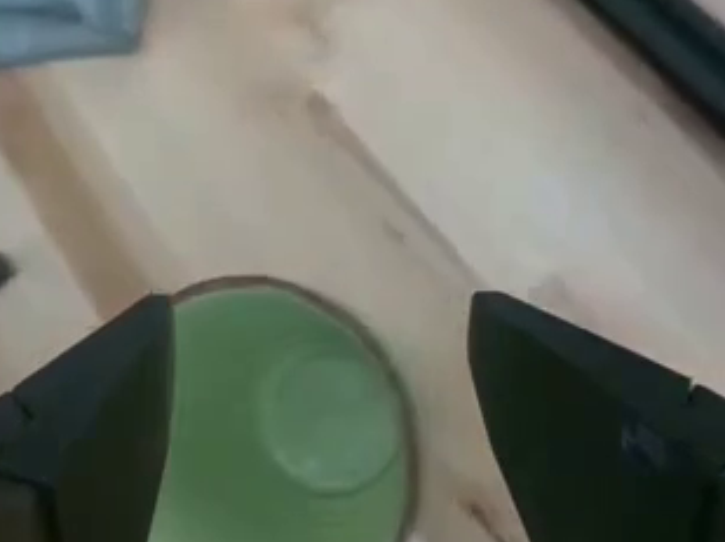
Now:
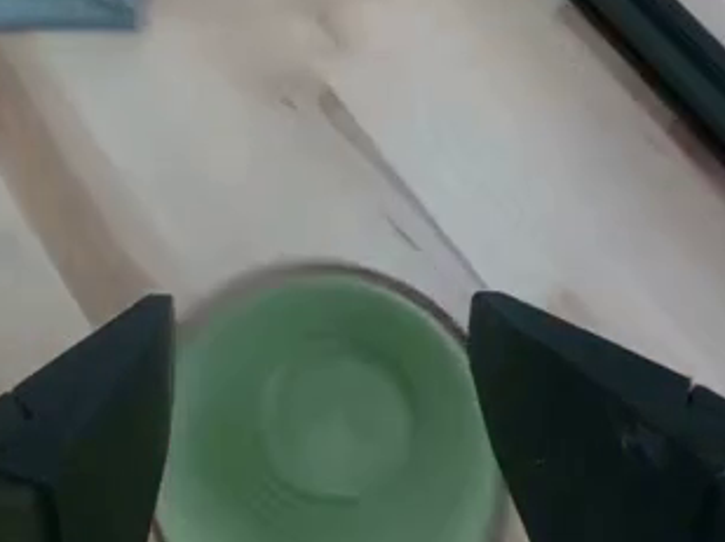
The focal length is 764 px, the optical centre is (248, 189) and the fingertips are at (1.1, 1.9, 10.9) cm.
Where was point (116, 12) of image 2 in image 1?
[113, 39]
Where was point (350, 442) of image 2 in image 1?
[346, 436]
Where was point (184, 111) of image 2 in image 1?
[181, 125]
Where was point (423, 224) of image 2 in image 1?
[415, 221]
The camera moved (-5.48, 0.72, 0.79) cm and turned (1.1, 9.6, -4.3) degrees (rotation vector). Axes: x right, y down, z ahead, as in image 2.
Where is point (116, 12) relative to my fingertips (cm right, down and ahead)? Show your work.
Match in image 1: (113, 39)
Lens distortion: small
With the camera's turn undone = (113, 39) rotated by (-1.1, -9.6, 4.3) degrees = (-12, 33)
Parallax in x = -12 - 116 = -128 px
Pixels from centre = -12 - 248 = -260 px
Depth = (focal length × move right - pixels from centre × move ahead) / parallax = (764 × (-5.48) - (-260) × 0.79) / (-128) = (-4186.72 - (-205.4)) / (-128) = -3981.32 / (-128) = 31.1 cm
Right of the camera = (x - centre x) × depth / focal length = (116 - 248) × 31.1 / 764 = -5.4 cm
Down from the camera = (y - centre y) × depth / focal length = (12 - 189) × 31.1 / 764 = -7.2 cm
From the fingertips = (right, down, depth) - fingertips = (-5.4, -7.2, 31.1) - (1.1, 1.9, 10.9) = (-6.5, -9.1, 20.2) cm
If I closed now, would that point be between the fingertips? no
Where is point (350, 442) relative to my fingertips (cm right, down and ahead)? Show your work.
Match in image 1: (346, 436)
Lens distortion: small
With the camera's turn undone = (346, 436) rotated by (-1.1, -9.6, 4.3) degrees = (198, 453)
Parallax in x = 198 - 350 = -152 px
Pixels from centre = 198 - 248 = -50 px
Depth = (focal length × move right - pixels from centre × move ahead) / parallax = (764 × (-5.48) - (-50) × 0.79) / (-152) = (-4186.72 - (-39.5)) / (-152) = -4147.22 / (-152) = 27.3 cm
Right of the camera = (x - centre x) × depth / focal length = (350 - 248) × 27.3 / 764 = 3.6 cm
Down from the camera = (y - centre y) × depth / focal length = (442 - 189) × 27.3 / 764 = 9.0 cm
From the fingertips = (right, down, depth) - fingertips = (3.6, 9.0, 27.3) - (1.1, 1.9, 10.9) = (2.5, 7.1, 16.4) cm
If I closed now, would that point be between the fingertips? no
